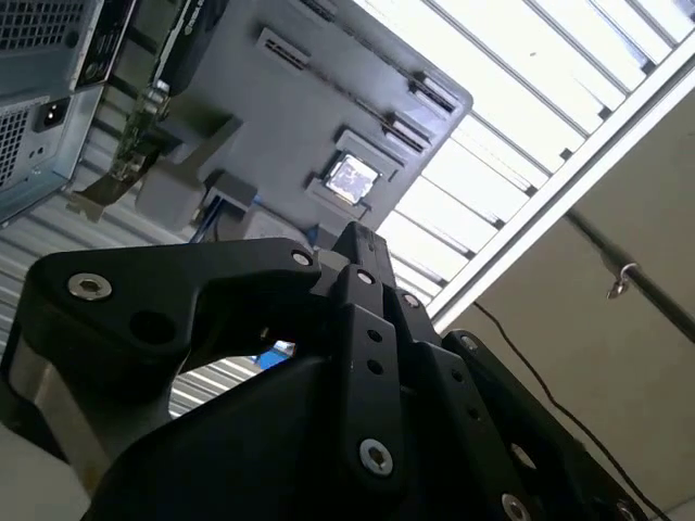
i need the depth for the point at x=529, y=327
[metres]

1.435 metres

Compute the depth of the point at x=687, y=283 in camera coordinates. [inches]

51.6 inches

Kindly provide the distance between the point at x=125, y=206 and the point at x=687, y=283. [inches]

61.6 inches

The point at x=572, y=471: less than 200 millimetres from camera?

yes

